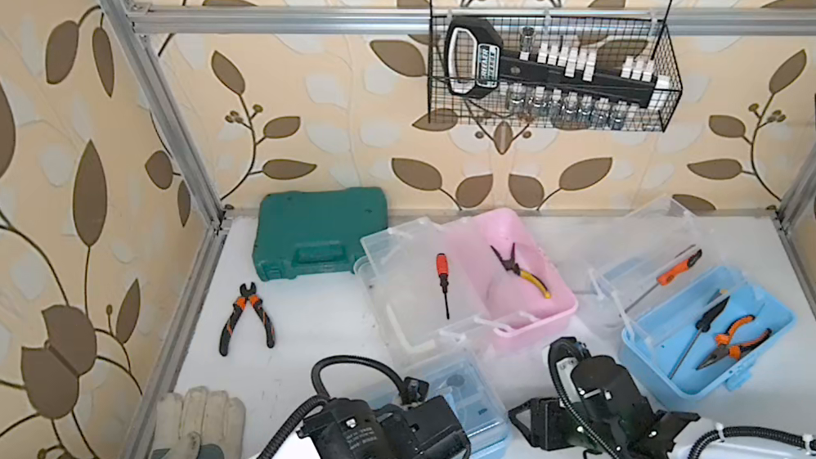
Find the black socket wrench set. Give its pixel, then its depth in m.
(545, 87), 0.882 m
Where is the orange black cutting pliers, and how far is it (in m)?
(248, 295), 1.085 m
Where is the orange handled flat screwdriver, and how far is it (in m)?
(679, 269), 1.004 m
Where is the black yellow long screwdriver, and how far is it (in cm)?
(703, 325), 104.1 cm
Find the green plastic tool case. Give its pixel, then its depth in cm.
(298, 231), 114.4 cm
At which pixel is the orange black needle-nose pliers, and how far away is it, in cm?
(722, 345), 101.3 cm
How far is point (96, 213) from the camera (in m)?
0.911
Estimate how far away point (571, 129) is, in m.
1.132
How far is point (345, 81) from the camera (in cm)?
102.8
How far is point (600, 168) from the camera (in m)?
1.171
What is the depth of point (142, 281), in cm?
101.2
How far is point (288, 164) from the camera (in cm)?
117.1
